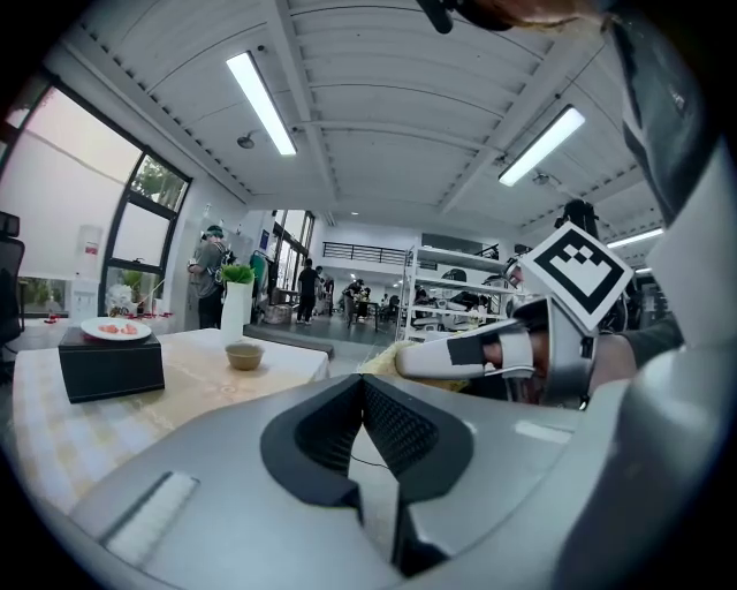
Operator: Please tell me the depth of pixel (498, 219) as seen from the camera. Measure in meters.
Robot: Roughly 2.800 m.
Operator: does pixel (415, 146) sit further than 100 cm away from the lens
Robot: Yes.
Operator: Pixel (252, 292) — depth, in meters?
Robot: Roughly 3.159 m.
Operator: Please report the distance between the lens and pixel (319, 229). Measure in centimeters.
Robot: Roughly 500.6 cm.
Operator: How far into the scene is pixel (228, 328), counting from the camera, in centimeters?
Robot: Roughly 57.9 cm.
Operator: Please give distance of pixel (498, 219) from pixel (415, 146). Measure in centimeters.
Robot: Roughly 236.9 cm.
